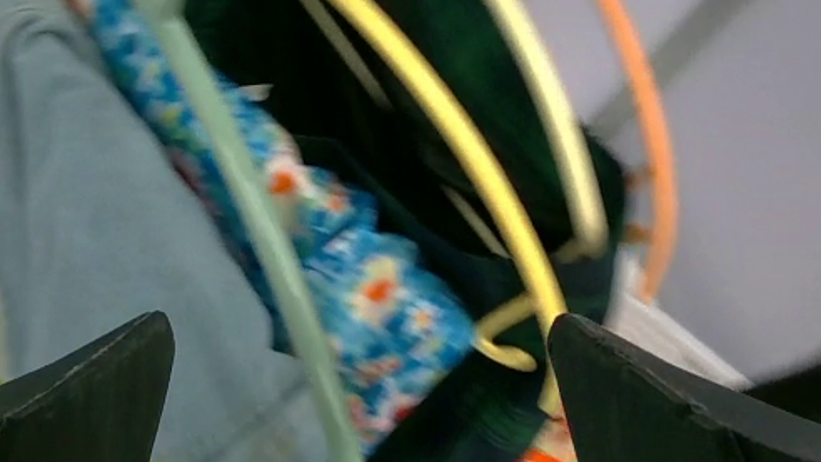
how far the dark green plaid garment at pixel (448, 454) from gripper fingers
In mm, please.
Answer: 314 millimeters.
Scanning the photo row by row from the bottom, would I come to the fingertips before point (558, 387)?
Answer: No.
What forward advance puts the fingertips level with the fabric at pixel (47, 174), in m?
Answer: 0.152 meters.
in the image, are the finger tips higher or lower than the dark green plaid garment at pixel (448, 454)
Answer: Higher.
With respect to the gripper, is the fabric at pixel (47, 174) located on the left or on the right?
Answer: Left.
